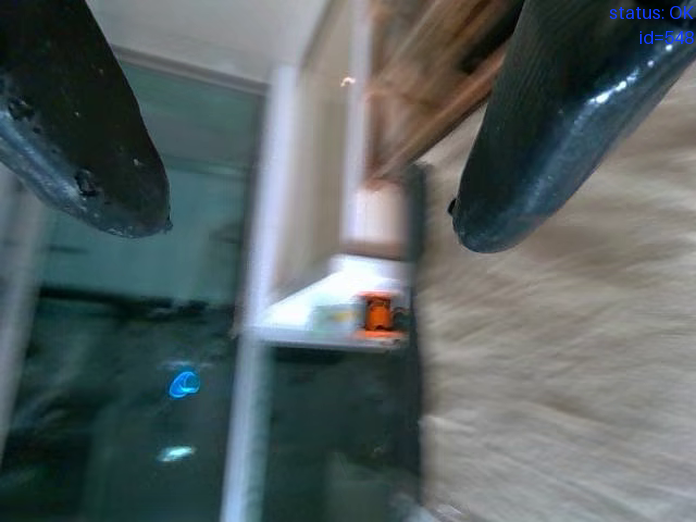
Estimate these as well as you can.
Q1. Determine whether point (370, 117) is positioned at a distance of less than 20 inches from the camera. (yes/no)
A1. no

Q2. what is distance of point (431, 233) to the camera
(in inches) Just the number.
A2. 20.9

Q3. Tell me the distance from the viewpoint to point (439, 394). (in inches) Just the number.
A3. 18.8

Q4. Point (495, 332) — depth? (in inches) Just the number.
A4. 15.5

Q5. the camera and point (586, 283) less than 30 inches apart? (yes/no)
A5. yes

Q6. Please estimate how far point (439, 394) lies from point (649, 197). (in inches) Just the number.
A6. 11.2

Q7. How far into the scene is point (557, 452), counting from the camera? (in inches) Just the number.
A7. 12.7

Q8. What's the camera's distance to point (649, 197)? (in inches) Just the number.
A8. 10.9

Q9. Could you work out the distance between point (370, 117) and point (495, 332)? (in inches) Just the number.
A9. 19.3

